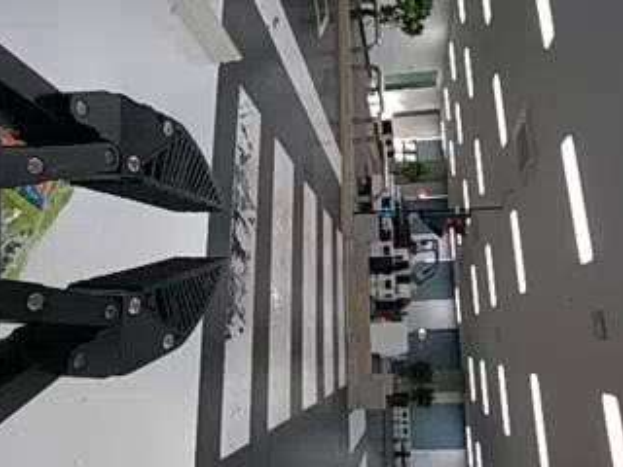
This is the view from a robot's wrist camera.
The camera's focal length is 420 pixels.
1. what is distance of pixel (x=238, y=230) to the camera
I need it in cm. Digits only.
269
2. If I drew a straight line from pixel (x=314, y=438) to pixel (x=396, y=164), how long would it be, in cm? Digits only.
979
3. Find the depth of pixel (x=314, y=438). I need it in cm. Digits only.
423
